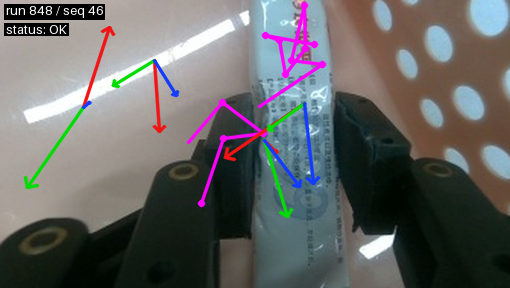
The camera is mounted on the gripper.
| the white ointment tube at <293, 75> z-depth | 4 inches |
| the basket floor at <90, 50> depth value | 4 inches |
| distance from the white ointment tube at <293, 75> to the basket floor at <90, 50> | 3 inches |
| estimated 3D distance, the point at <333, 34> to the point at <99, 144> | 3 inches |
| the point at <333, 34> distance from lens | 4 inches |
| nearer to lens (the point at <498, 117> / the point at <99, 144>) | the point at <498, 117> |
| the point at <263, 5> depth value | 4 inches |
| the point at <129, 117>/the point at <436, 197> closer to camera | the point at <436, 197> |
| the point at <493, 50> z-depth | 2 inches |
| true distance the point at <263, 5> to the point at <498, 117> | 3 inches |
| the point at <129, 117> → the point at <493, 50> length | 4 inches |
